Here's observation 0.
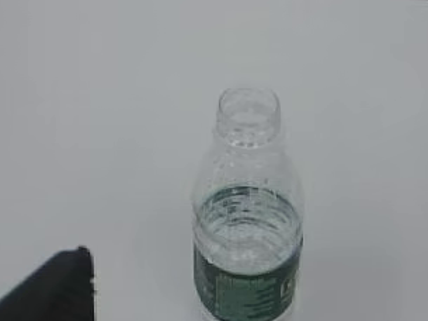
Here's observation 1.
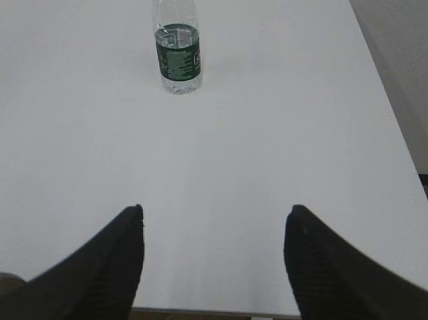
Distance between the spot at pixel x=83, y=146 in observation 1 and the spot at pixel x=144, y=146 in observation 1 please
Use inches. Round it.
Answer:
~3in
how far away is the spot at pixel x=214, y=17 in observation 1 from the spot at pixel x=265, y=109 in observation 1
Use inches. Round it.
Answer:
~10in
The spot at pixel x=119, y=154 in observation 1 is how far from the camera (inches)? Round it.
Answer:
~16in
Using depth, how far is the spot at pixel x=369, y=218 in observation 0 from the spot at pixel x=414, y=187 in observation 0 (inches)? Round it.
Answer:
~2in
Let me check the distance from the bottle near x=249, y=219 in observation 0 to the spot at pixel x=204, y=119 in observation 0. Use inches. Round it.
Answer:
~8in
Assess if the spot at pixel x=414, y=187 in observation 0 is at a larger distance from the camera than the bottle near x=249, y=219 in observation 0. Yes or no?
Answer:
Yes
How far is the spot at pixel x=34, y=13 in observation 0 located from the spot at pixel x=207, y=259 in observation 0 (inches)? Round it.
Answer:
~14in
